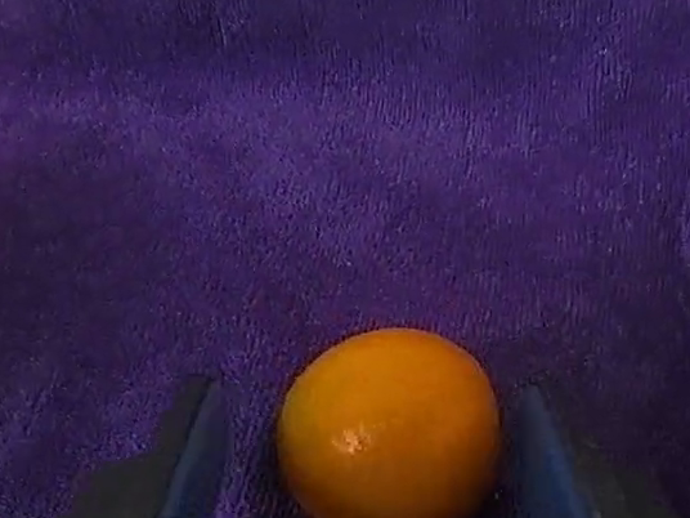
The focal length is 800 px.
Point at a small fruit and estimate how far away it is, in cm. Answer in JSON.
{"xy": [390, 431], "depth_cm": 10.6}
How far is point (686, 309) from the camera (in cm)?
14.2
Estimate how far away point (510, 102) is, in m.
0.18
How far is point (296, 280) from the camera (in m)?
0.16
